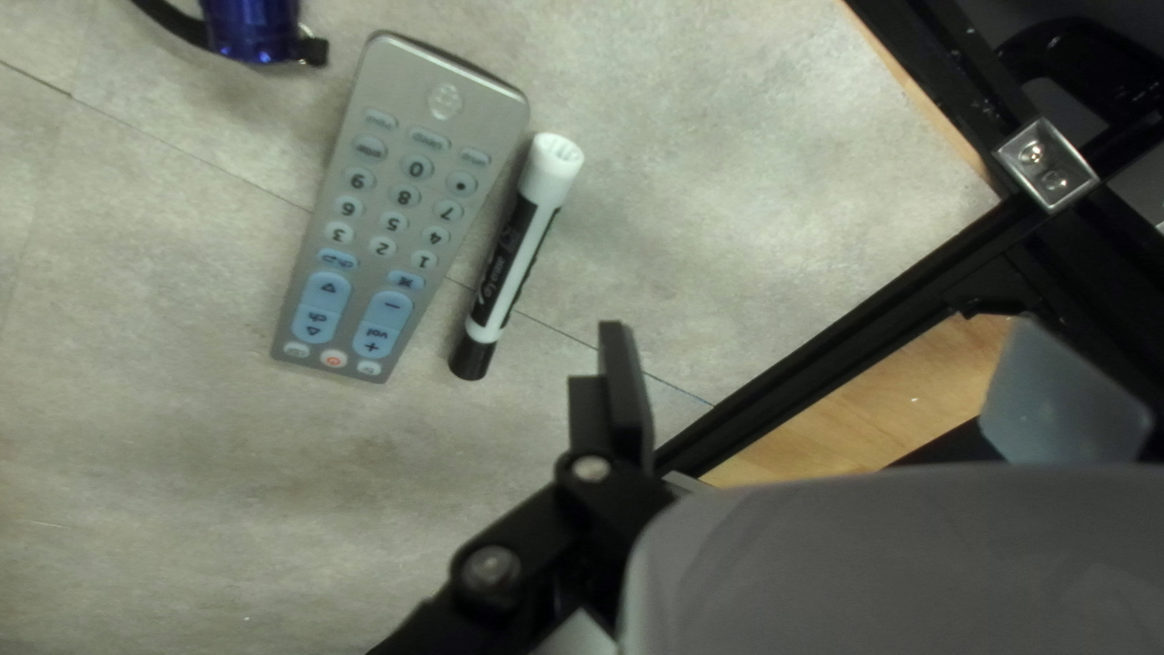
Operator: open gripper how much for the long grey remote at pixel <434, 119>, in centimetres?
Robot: Approximately 4.7 centimetres.
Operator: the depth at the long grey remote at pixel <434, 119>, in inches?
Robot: 7.4 inches.
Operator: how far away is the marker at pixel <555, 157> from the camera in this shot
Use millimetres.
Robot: 216 millimetres or so.
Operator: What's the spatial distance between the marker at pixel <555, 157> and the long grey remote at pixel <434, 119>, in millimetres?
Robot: About 44 millimetres apart.
